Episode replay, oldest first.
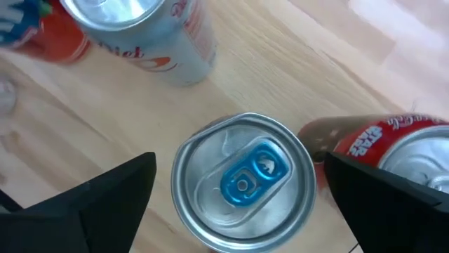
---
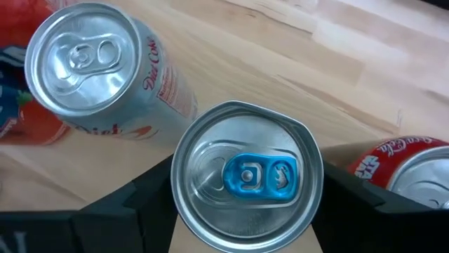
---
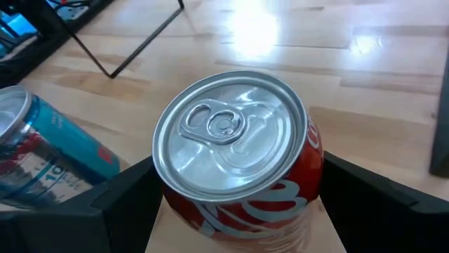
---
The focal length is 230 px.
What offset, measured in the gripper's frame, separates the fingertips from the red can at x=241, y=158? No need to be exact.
5 mm left / 19 mm up / 28 mm back
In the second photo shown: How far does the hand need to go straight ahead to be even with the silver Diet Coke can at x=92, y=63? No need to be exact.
5 mm
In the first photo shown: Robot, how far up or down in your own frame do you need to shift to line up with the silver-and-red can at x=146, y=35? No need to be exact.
58 mm up
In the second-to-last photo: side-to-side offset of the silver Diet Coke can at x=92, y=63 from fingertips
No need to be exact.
68 mm left
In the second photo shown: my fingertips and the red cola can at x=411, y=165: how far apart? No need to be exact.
65 mm
